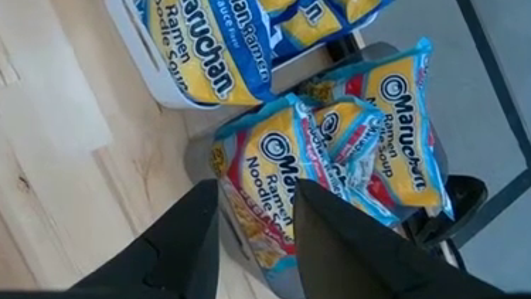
Left/right offset of the blue Maruchan packet at [204, 19] with respect to the end effector, in centimeters?
=> 1.5 centimetres to the left.
Along the tool's up/down axis, how far is the blue Maruchan packet at [204, 19] from the gripper's pointing line, in centimeters?
=> 1.7 centimetres up.
By how much should the gripper move forward to bring its tips level with the blue Maruchan packet at [204, 19], in centimeters?
=> 18.2 centimetres.
